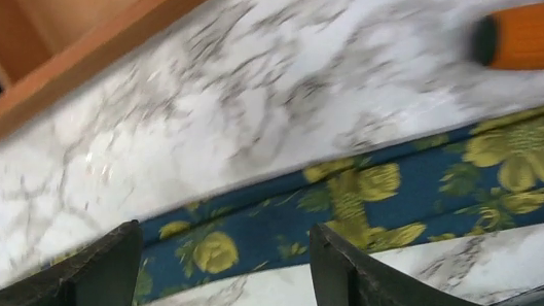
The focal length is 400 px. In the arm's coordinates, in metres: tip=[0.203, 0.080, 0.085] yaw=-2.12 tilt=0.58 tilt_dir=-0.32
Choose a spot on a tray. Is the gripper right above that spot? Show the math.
Tray: pixel (51, 5)
Spot straight below the gripper: (249, 175)
Offset right in the picture ~ -0.097 m
Offset up in the picture ~ 0.088 m
Picture right, in the arm's axes = (cos(yaw), sin(yaw)) = (cos(-2.12), sin(-2.12)) = (-0.522, -0.853)
Picture up, in the arm's axes = (-sin(yaw), cos(yaw)) = (0.853, -0.522)
Move = offset right * picture right + offset up * picture up = -0.097 * (-0.522, -0.853) + 0.088 * (0.853, -0.522) = (0.126, 0.037) m
New position = tip + move = (0.203, 0.080) + (0.126, 0.037) = (0.329, 0.117) m
Distance to move = sqrt(0.126**2 + 0.037**2) = 0.131 m
Lined up (within 0.02 m)? 0.131 >= 0.02, so no
